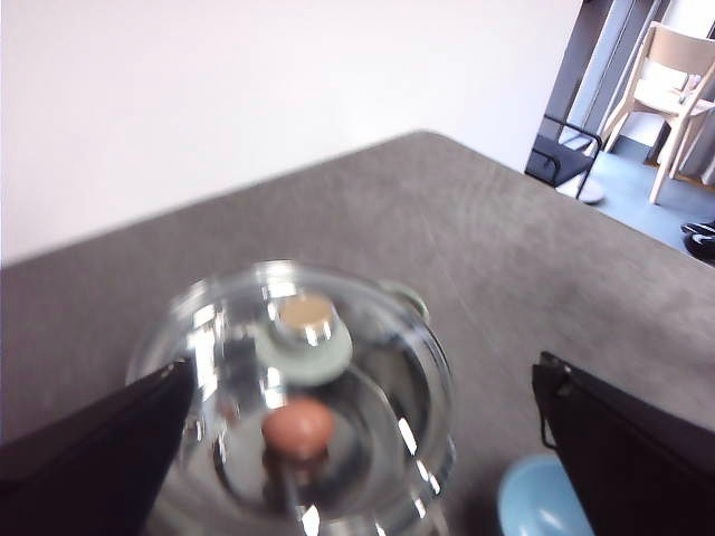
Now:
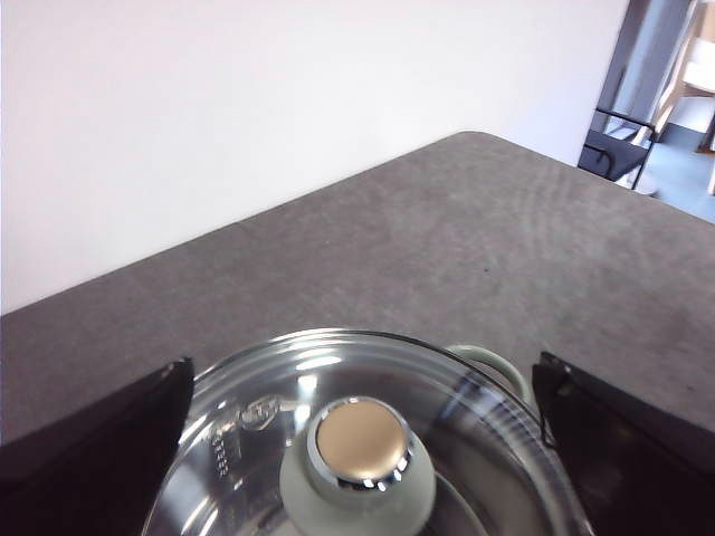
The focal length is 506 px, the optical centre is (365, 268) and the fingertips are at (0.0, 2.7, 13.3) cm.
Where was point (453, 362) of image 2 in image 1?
[375, 288]
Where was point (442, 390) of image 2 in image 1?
[365, 308]
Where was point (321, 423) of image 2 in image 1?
[283, 307]
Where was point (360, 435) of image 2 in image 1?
[306, 313]
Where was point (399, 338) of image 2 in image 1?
[340, 274]
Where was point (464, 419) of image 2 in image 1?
[376, 327]
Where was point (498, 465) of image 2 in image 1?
[395, 355]
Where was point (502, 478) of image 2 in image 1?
[397, 364]
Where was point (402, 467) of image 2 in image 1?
[329, 327]
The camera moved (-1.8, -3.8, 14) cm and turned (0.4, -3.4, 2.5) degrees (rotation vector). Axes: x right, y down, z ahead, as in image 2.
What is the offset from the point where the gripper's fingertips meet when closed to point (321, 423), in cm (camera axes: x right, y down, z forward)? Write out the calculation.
Same point in image 1: (283, 307)
Lens distortion: small
Without the rotation = (283, 307) rotated by (-0.4, 3.4, -2.5) degrees = (315, 313)
Disparity in y = 313 - 423 = -110 px
Pixels from centre = 313 - 268 = 45 px
Depth = (focal length × move down - pixels from centre × move ahead) / disparity = (506 × (-3.8) - 45 × 14) / (-110) = (-1922.8 - 630) / (-110) = -2552.8 / (-110) = 23.2 cm
Right of the camera = (x - centre x) × depth / focal length = (321 - 365) × 23.2 / 506 = -2.0 cm
Down from the camera = (y - centre y) × depth / focal length = (423 - 268) × 23.2 / 506 = 7.1 cm
Offset = (right, down, depth) - fingertips = (-2.0, 7.1, 23.2) - (0.0, 2.7, 13.3) = (-2.0, 4.4, 9.9) cm
Would the fingertips close on that exact spot? no
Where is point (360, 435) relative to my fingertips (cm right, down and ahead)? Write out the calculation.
Same point in image 1: (306, 313)
Lens distortion: small
Without the rotation = (306, 313) rotated by (-0.4, 3.4, -2.5) degrees = (338, 318)
Disparity in y = 318 - 435 = -117 px
Pixels from centre = 318 - 268 = 50 px
Depth = (focal length × move down - pixels from centre × move ahead) / disparity = (506 × (-3.8) - 50 × 14) / (-117) = (-1922.8 - 700) / (-117) = -2622.8 / (-117) = 22.4 cm
Right of the camera = (x - centre x) × depth / focal length = (360 - 365) × 22.4 / 506 = -0.2 cm
Down from the camera = (y - centre y) × depth / focal length = (435 - 268) × 22.4 / 506 = 7.4 cm
Offset = (right, down, depth) - fingertips = (-0.2, 7.4, 22.4) - (0.0, 2.7, 13.3) = (-0.2, 4.7, 9.1) cm
Would the fingertips close on that exact spot? no
